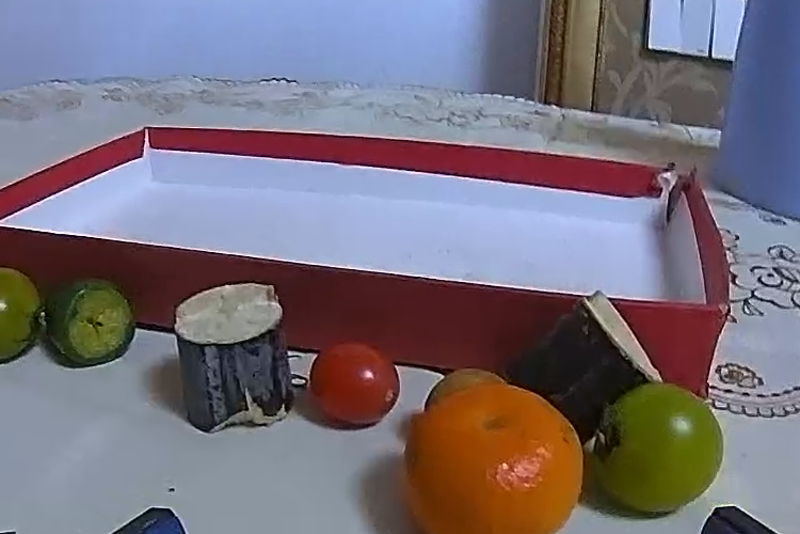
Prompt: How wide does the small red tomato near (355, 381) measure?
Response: roughly 2.8 centimetres

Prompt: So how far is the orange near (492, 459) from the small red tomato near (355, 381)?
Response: ~6.9 centimetres

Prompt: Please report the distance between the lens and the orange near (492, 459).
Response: About 17.6 centimetres from the camera.

